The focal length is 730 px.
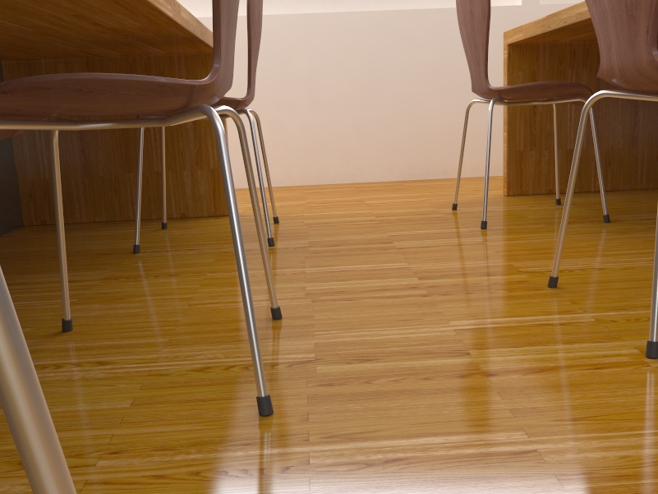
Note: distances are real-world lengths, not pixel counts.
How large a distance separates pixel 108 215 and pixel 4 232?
1.12 ft

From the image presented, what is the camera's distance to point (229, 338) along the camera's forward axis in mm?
1174

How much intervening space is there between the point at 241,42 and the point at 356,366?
2.67 metres

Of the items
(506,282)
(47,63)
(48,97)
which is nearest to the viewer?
(48,97)

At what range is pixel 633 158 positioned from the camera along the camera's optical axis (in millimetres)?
2764

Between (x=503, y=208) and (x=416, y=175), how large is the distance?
1.11m

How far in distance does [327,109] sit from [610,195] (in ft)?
4.58

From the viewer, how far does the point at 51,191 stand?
100 inches

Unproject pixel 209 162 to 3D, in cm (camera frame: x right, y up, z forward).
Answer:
(-41, 29, 255)

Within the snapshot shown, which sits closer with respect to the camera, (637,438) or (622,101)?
(637,438)

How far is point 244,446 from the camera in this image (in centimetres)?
79

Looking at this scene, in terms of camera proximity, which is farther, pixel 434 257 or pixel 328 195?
pixel 328 195

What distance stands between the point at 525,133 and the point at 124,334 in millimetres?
1943

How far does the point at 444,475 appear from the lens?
0.70 m

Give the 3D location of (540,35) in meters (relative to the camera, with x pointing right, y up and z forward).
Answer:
(0.69, 0.68, 2.36)

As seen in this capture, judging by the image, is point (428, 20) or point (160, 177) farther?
point (428, 20)

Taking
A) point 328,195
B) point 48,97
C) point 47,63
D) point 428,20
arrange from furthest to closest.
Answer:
point 428,20 → point 328,195 → point 47,63 → point 48,97

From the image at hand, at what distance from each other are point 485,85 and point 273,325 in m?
1.22

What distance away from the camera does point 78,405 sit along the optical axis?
927 mm

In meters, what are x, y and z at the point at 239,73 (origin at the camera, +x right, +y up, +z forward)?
(-0.42, 0.81, 3.43)

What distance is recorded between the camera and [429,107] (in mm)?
3489

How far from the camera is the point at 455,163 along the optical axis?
11.6ft

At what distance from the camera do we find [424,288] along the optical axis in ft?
4.71
